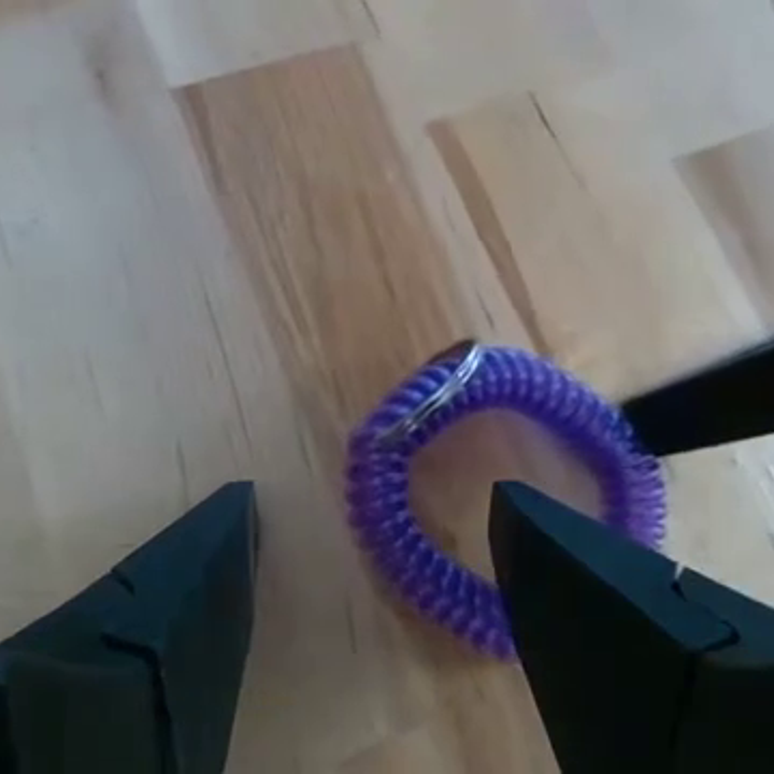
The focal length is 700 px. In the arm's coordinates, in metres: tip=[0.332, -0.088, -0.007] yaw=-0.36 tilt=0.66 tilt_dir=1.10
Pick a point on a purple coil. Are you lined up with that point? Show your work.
Purple coil: pixel (517, 383)
Spot straight below the gripper: (386, 505)
Error right in the picture ≈ 0.021 m
Error up in the picture ≈ 0.019 m
Picture right, in the arm's axes = (cos(yaw), sin(yaw)) = (cos(-0.36), sin(-0.36)) = (0.936, -0.352)
Picture up, in the arm's axes = (-sin(yaw), cos(yaw)) = (0.352, 0.936)
Move = error right × picture right + error up × picture up = 0.021 × (0.936, -0.352) + 0.019 × (0.352, 0.936) = (0.026, 0.010) m
Goal = tip + move = (0.332, -0.088) + (0.026, 0.010) = (0.358, -0.078) m
Distance to move = √(0.026² + 0.010²) = 0.028 m
Lined up (within 0.02 m)? 0.028 ≥ 0.02, so no
